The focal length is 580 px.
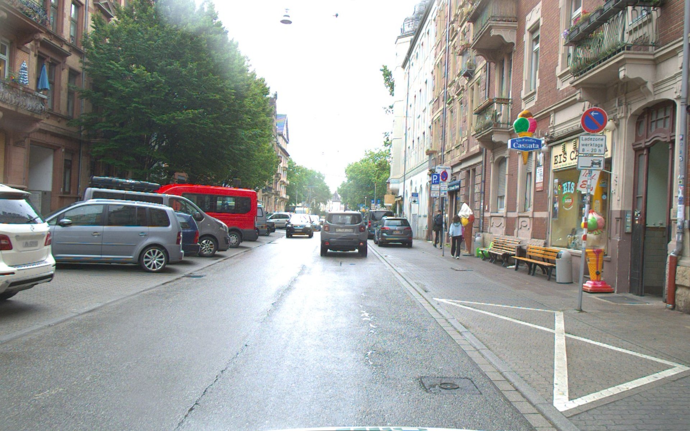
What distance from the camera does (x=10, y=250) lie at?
7.75m

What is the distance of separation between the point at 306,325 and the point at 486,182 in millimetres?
16964

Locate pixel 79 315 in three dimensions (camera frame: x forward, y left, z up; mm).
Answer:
(8555, 3992, -1450)

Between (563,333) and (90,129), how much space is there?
2705cm

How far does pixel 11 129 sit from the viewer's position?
2442cm

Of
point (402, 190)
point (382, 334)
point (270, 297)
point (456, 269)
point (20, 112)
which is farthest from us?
point (402, 190)

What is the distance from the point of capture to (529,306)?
9.93 m

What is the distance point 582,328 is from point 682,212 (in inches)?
132

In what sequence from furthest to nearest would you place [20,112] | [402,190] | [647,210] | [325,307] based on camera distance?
[402,190], [20,112], [647,210], [325,307]

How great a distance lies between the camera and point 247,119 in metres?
31.2

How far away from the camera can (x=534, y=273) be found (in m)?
15.7

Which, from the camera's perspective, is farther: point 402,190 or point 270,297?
point 402,190

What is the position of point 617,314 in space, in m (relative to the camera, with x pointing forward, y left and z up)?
(9.20, -4.24, -1.55)

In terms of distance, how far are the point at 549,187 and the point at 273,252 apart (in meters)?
11.1

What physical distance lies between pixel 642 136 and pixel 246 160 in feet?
108

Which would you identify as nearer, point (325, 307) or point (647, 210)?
point (325, 307)

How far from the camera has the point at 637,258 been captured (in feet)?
39.3

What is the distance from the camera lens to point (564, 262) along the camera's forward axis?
45.7 feet

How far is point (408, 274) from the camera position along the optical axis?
15.1 meters

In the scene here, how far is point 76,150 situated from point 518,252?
78.8 feet

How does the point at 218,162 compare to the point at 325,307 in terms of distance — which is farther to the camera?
the point at 218,162

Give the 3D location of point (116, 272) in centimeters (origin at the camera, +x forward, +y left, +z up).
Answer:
(1377, 555, -137)

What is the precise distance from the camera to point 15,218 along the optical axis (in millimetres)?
7771
